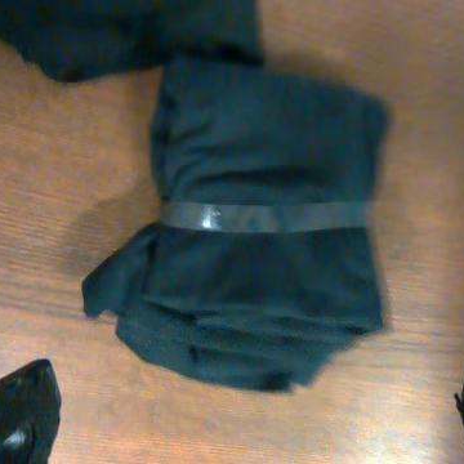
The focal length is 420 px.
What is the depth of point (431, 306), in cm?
24.9
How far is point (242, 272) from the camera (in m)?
0.192
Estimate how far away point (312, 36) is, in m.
0.240
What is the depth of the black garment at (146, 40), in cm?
19.3
